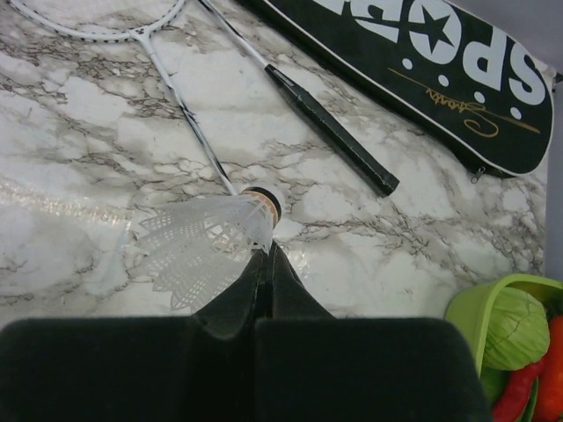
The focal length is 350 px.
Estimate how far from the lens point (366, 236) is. 42.6 cm
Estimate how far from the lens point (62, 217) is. 31.3 cm
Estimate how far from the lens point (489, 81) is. 52.1 cm
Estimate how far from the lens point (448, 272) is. 46.5 cm
